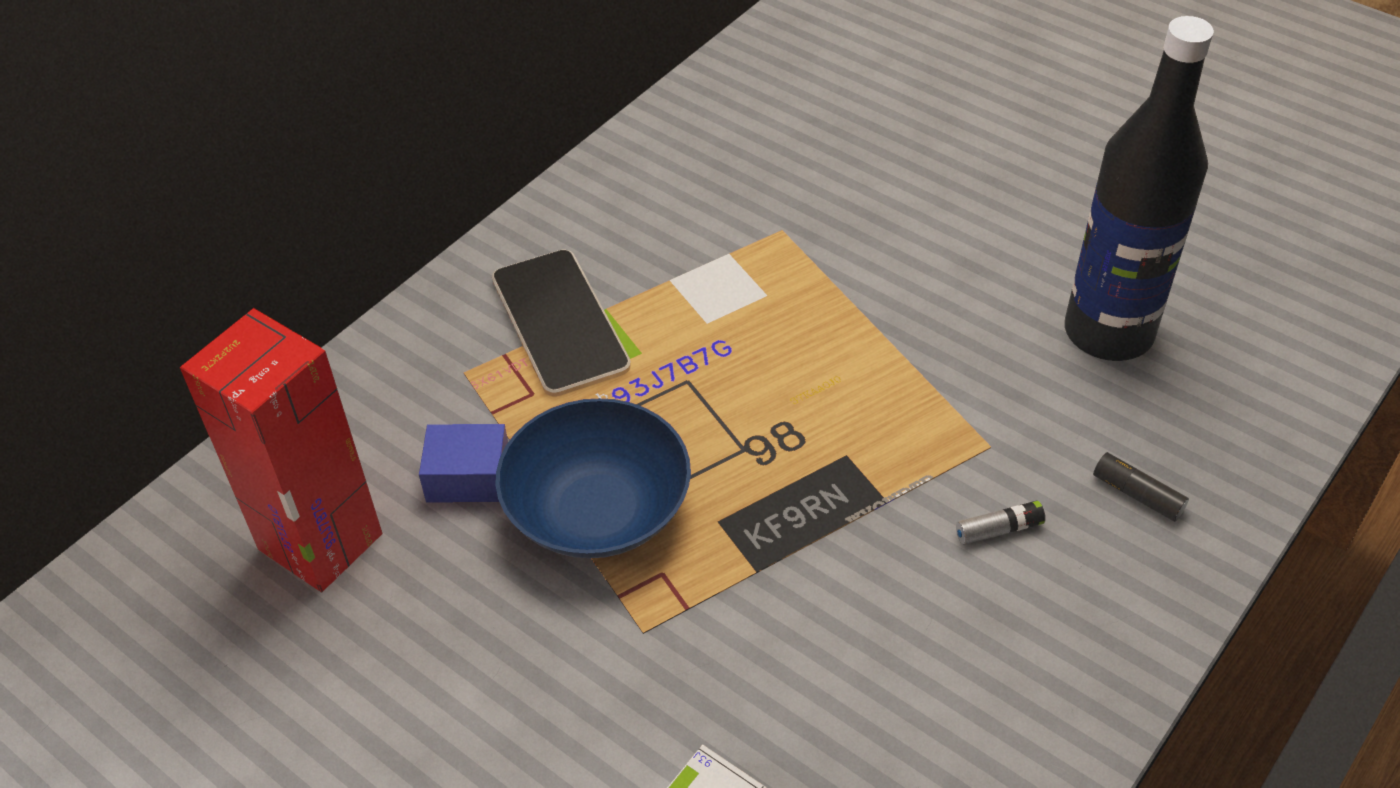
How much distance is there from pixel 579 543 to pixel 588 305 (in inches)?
9.65

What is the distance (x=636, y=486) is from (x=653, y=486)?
1.5cm

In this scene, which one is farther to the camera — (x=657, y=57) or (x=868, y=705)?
(x=657, y=57)

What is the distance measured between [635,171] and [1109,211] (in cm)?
46.5

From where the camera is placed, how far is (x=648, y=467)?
115.6 centimetres

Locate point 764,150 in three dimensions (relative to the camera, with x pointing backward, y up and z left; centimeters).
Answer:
(-142.0, 23.2, -6.1)

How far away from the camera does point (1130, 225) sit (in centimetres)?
112.7

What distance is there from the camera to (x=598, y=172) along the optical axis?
4.609ft

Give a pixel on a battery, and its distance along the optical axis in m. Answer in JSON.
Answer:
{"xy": [1000, 522], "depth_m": 1.112}

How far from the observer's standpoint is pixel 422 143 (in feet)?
5.241

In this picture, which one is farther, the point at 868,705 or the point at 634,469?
the point at 634,469

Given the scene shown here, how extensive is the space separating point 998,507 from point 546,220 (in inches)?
19.48

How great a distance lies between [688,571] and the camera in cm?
110.7

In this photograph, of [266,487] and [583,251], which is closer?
[266,487]

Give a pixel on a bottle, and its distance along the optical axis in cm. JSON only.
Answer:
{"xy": [1142, 208], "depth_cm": 111.1}

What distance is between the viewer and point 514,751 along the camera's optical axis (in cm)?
101.7

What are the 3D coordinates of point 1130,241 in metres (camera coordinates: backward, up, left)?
(-1.138, 0.116, -0.328)

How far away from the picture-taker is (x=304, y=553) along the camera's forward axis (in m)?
1.067

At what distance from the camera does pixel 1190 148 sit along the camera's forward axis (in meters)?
1.086
